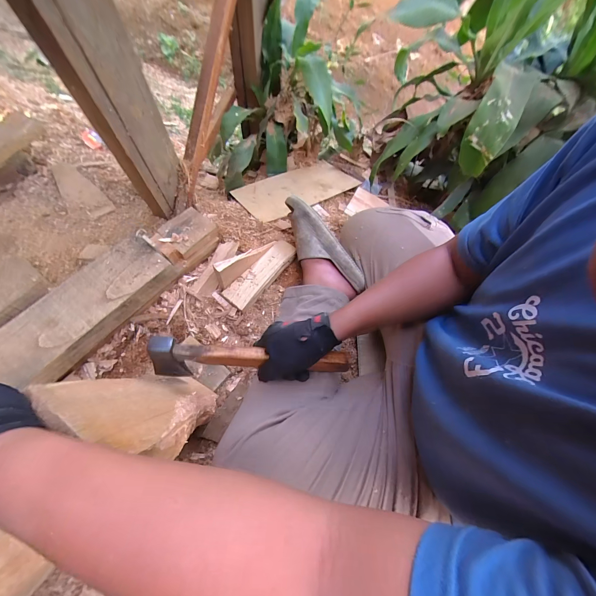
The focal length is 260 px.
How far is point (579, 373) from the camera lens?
0.176 metres

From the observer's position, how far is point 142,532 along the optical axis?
0.154 meters

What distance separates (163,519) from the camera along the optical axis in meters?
0.159

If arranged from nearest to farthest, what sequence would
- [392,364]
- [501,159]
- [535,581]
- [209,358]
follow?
[535,581] < [209,358] < [392,364] < [501,159]

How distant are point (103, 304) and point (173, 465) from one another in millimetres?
417

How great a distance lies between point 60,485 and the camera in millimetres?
166

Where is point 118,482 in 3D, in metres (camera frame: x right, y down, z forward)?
(-0.120, 0.124, 0.173)

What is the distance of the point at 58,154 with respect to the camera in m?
0.870

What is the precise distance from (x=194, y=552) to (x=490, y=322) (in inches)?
12.66

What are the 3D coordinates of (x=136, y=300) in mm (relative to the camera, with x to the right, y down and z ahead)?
(-333, 5, 533)

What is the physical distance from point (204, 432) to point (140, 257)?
14.66 inches

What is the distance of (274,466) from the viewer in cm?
33.0

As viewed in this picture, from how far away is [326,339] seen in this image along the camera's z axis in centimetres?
39.1

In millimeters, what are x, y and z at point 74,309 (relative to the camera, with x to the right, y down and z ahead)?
(-419, 22, 483)

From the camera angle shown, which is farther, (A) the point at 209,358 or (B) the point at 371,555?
(A) the point at 209,358

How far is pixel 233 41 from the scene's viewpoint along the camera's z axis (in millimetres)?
763

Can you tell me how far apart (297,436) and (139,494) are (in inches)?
9.07

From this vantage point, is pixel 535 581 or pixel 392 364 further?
pixel 392 364

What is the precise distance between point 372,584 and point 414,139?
864 mm

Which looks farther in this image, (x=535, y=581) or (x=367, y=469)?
(x=367, y=469)

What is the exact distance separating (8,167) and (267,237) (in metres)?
0.795

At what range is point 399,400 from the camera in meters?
0.414

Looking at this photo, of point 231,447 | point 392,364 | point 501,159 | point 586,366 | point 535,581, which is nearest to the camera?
point 535,581
